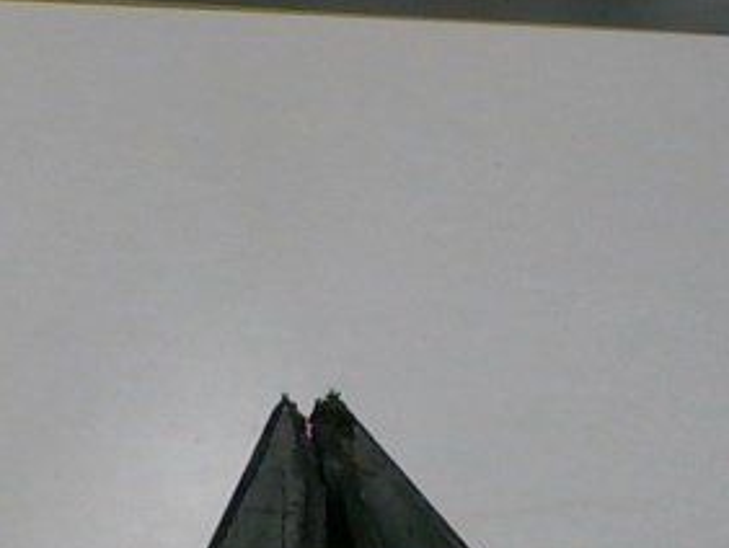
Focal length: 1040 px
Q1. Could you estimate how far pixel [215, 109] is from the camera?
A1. 0.534 m

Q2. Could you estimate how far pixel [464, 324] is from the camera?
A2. 0.417 m

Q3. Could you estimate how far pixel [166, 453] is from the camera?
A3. 0.336 m

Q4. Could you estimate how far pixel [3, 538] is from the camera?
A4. 0.298 m

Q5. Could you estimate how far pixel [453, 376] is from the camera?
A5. 0.392 m

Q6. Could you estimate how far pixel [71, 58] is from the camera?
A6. 0.560 m

